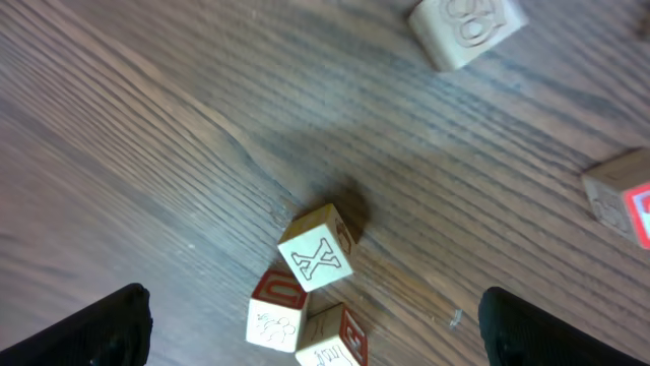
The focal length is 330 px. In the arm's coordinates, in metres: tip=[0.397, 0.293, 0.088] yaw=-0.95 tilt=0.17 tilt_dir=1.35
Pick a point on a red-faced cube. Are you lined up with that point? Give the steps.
Red-faced cube: pixel (278, 299)
Spot straight below the gripper: (341, 192)
Offset right in the image ≈ -0.032 m
Offset up in the image ≈ -0.056 m
Image right, in the arm's axes = (cos(yaw), sin(yaw)) = (cos(-0.95), sin(-0.95)) = (0.582, -0.813)
Image up, in the arm's axes = (-sin(yaw), cos(yaw)) = (0.813, 0.582)
Move = offset right × image right + offset up × image up = -0.032 × (0.582, -0.813) + (-0.056) × (0.813, 0.582) = (-0.064, -0.007) m
Target = tip + move = (0.397, 0.293) + (-0.064, -0.007) = (0.333, 0.286) m
Length of the move = √((-0.064)² + (-0.007)²) = 0.064 m
Lined up (within 0.02 m)? 0.064 ≥ 0.02, so no
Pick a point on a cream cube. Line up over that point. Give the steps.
Cream cube: pixel (317, 245)
Spot straight below the gripper: (341, 192)
Offset right in the image ≈ -0.010 m
Offset up in the image ≈ -0.017 m
Image right, in the arm's axes = (cos(yaw), sin(yaw)) = (cos(-0.95), sin(-0.95)) = (0.582, -0.813)
Image up, in the arm's axes = (-sin(yaw), cos(yaw)) = (0.813, 0.582)
Move = offset right × image right + offset up × image up = -0.010 × (0.582, -0.813) + (-0.017) × (0.813, 0.582) = (-0.020, -0.002) m
Target = tip + move = (0.397, 0.293) + (-0.020, -0.002) = (0.377, 0.291) m
Length of the move = √((-0.020)² + (-0.002)²) = 0.02010 m
Lined up before the move (within 0.02 m)? 0.02010 ≥ 0.02, so no
